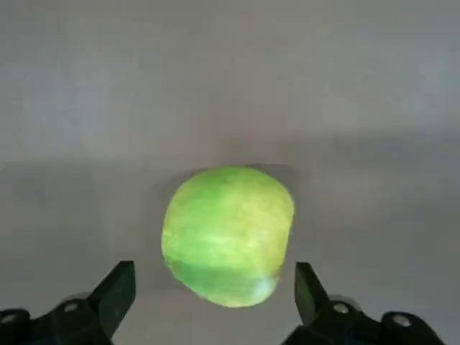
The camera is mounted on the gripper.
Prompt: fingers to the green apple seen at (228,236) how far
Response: 3.1cm.

